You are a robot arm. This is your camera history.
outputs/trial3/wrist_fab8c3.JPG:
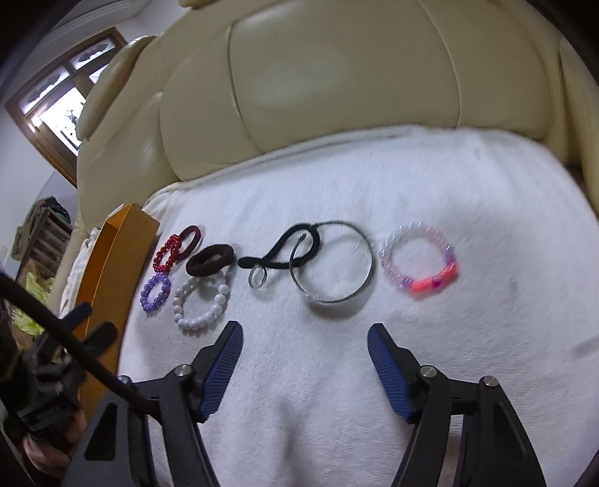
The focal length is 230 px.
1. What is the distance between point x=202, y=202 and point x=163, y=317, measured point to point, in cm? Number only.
17.6
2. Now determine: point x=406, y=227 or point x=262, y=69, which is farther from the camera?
point x=262, y=69
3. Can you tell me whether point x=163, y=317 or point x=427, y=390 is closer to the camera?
point x=427, y=390
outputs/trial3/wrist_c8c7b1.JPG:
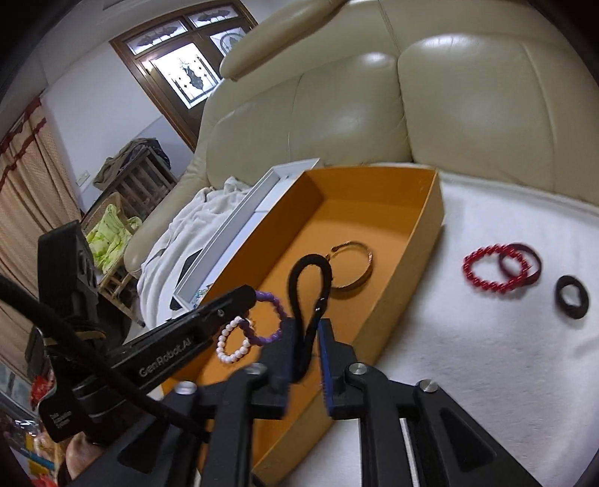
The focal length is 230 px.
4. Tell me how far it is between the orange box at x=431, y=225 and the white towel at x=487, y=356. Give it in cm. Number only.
12.2
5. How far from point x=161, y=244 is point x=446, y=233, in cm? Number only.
74.2
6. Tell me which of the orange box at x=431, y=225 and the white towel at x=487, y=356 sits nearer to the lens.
white towel
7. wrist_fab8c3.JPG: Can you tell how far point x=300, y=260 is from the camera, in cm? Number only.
17.8
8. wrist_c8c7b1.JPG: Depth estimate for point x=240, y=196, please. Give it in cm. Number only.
54.6
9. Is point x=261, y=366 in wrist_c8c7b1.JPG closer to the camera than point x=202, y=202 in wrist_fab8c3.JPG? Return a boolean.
true
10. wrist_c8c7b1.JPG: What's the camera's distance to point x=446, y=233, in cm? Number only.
21.4
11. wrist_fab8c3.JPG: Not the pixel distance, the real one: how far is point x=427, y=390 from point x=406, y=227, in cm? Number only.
12.3
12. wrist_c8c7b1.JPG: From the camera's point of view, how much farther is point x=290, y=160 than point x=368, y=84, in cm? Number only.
14.6
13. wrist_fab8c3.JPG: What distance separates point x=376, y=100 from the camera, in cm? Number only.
20.6
